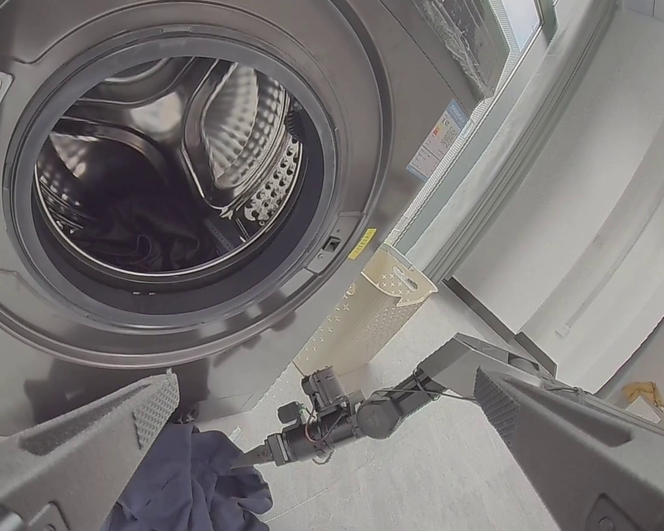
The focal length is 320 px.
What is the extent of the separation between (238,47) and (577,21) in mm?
2386

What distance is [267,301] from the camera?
428 mm

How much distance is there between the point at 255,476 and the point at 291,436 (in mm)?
104

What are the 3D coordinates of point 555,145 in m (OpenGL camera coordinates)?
(1.649, 0.822, -1.931)

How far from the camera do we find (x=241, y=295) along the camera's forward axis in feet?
1.286

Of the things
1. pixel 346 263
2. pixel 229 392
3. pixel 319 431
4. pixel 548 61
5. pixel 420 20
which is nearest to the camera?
pixel 420 20

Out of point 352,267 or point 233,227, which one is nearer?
point 352,267

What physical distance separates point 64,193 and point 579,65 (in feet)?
9.028

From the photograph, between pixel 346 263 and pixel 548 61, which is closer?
pixel 346 263

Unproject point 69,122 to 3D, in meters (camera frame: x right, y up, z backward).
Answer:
(-0.401, 0.203, -0.357)

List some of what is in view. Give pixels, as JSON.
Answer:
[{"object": "garment", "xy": [185, 500]}]

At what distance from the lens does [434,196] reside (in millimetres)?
1946

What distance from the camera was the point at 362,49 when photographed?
24.3 cm

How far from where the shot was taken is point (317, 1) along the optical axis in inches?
7.65

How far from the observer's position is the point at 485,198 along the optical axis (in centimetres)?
189.1

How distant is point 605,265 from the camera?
1.868 m

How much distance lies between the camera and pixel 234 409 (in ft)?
1.982

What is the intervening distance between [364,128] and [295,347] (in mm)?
388
